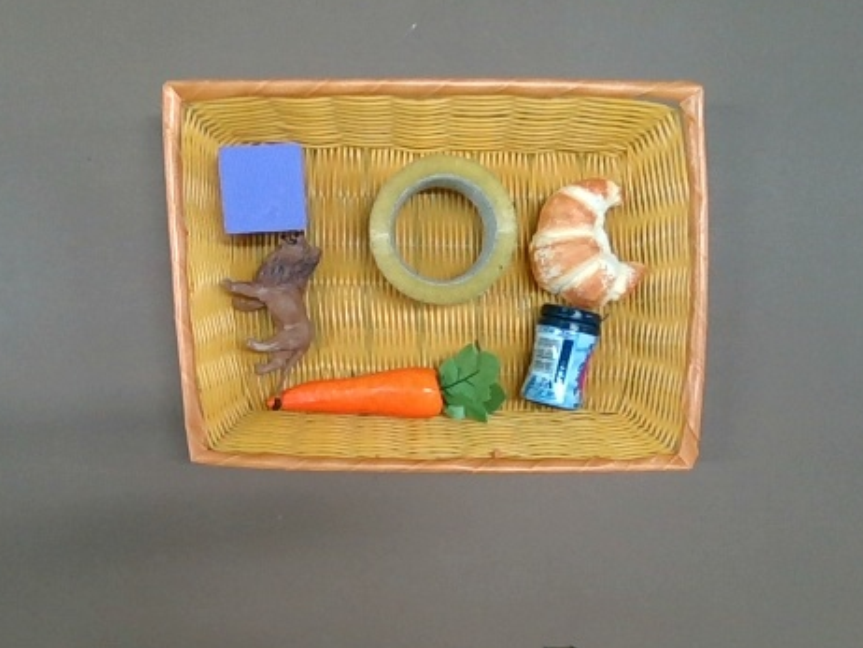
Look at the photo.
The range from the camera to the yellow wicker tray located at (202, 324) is 55.2 cm.
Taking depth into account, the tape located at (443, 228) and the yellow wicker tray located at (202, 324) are 20.7 cm apart.
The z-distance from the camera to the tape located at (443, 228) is 58.9 cm.
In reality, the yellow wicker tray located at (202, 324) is 39.2 cm wide.
